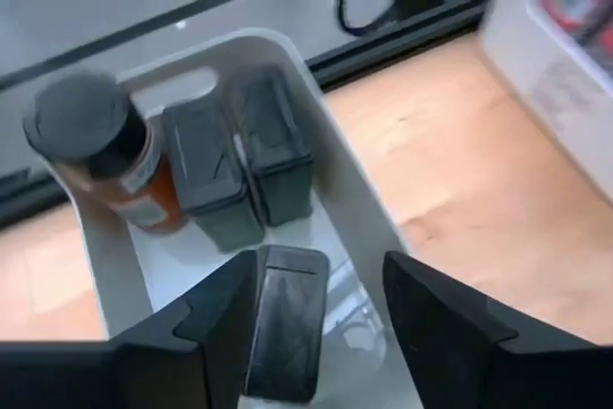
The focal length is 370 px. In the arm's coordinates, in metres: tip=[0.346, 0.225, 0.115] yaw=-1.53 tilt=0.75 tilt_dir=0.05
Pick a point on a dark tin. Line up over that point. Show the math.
Dark tin: pixel (287, 318)
Spot straight below the gripper: (312, 292)
Error right in the picture ≈ -0.009 m
Error up in the picture ≈ -0.009 m
Picture right, in the arm's axes = (cos(yaw), sin(yaw)) = (cos(-1.53), sin(-1.53)) = (0.041, -0.999)
Picture up, in the arm's axes = (-sin(yaw), cos(yaw)) = (0.999, 0.041)
Move = error right · picture right + error up · picture up = -0.009 · (0.041, -0.999) + (-0.009) · (0.999, 0.041) = (-0.009, 0.009) m
Target = tip + move = (0.346, 0.225) + (-0.009, 0.009) = (0.337, 0.234) m
Distance to move = √((-0.009)² + 0.009²) = 0.013 m
Already lined up (within 0.02 m)? 0.013 < 0.02, so yes
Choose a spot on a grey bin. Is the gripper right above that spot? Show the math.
Grey bin: pixel (360, 216)
Spot straight below the gripper: (312, 292)
Error right in the picture ≈ 0.027 m
Error up in the picture ≈ 0.043 m
Picture right, in the arm's axes = (cos(yaw), sin(yaw)) = (cos(-1.53), sin(-1.53)) = (0.041, -0.999)
Picture up, in the arm's axes = (-sin(yaw), cos(yaw)) = (0.999, 0.041)
Move = error right · picture right + error up · picture up = 0.027 · (0.041, -0.999) + 0.043 · (0.999, 0.041) = (0.044, -0.025) m
Target = tip + move = (0.346, 0.225) + (0.044, -0.025) = (0.390, 0.200) m
Distance to move = √(0.044² + (-0.025)²) = 0.051 m
Lined up (within 0.02 m)? 0.051 ≥ 0.02, so no
